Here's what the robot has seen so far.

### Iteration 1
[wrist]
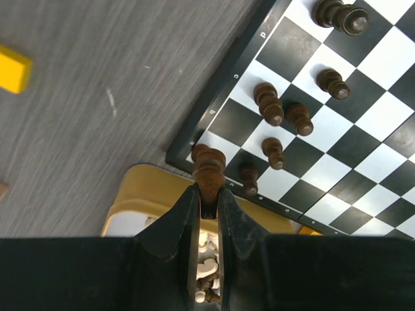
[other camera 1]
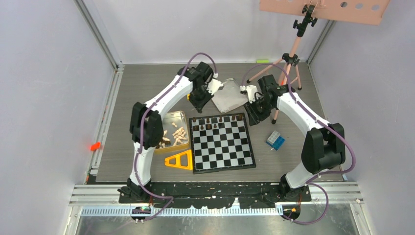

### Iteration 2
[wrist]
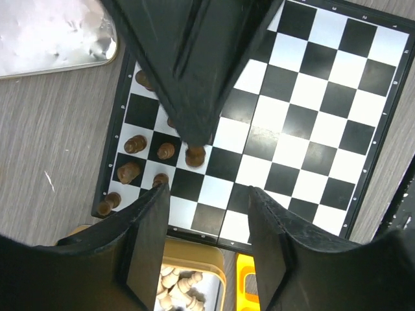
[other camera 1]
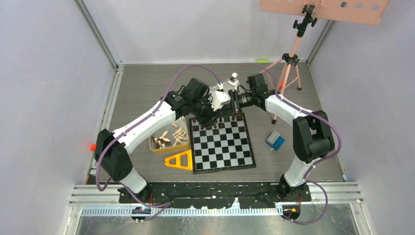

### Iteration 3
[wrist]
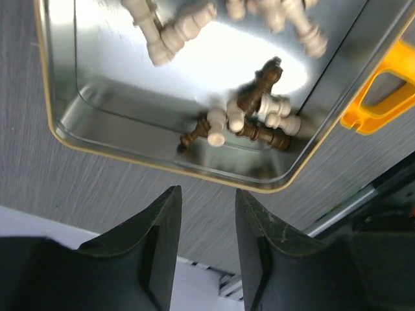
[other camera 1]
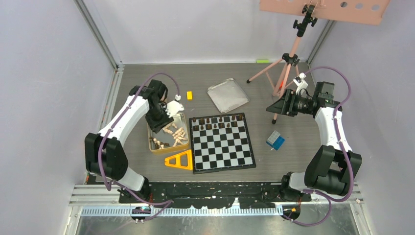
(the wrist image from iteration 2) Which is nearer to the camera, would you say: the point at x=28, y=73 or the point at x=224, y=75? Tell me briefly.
The point at x=224, y=75, it seems.
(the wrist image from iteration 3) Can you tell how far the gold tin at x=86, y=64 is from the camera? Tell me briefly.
Looks like 8.4 inches.
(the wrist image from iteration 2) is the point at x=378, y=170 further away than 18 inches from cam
no
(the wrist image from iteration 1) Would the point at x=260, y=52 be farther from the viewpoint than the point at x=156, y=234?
yes
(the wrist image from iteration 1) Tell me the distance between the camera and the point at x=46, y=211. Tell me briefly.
It's about 11.5 inches away.
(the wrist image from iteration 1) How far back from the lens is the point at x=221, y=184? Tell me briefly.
About 5.7 inches from the camera.
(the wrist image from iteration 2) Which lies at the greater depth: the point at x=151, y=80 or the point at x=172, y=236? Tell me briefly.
My answer is the point at x=172, y=236.
